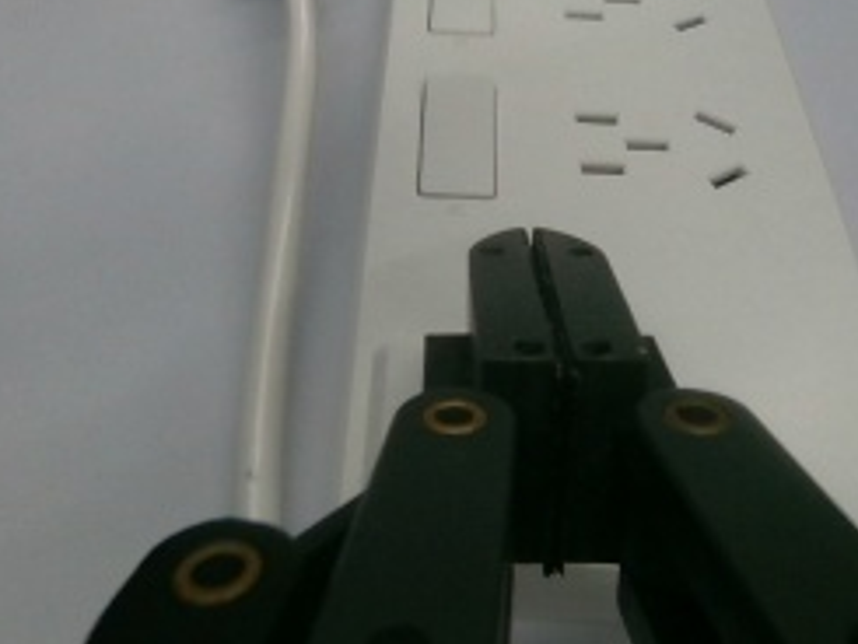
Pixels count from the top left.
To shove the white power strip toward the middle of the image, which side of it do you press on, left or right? right
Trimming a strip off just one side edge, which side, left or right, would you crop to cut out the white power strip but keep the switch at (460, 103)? right
